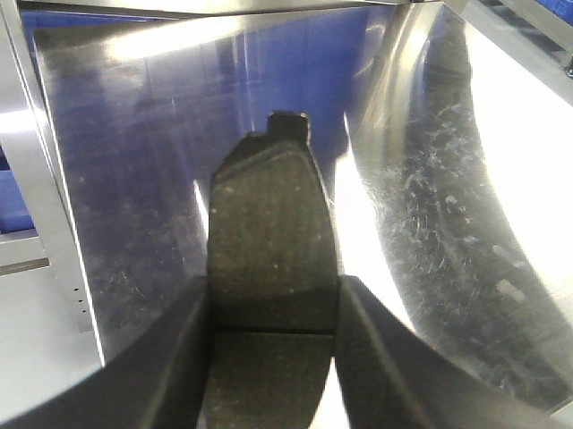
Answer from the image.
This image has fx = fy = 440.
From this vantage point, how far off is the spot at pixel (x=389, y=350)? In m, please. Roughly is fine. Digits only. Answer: 0.08
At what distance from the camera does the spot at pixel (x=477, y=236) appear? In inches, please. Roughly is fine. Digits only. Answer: 16
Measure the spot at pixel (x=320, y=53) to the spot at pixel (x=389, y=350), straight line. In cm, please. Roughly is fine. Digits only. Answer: 53
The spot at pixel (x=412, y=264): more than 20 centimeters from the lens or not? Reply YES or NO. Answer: YES
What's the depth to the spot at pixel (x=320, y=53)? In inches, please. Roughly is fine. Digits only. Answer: 22
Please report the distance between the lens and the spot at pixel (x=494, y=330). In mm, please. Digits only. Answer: 341
